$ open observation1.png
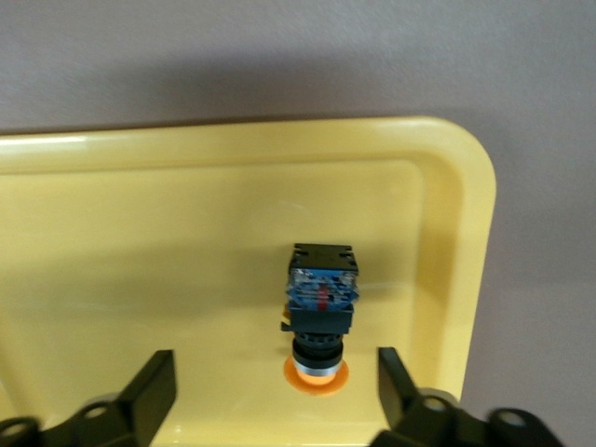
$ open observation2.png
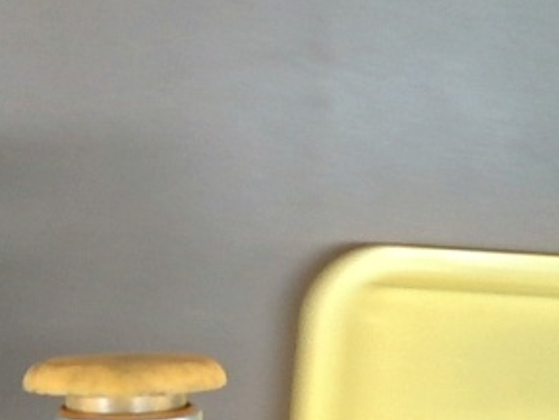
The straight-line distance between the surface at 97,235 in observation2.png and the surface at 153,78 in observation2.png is 77 millimetres.
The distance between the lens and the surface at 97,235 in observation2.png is 351 millimetres.
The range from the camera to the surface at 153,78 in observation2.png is 348 millimetres.
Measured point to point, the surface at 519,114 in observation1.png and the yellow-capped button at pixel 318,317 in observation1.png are 137 millimetres apart.
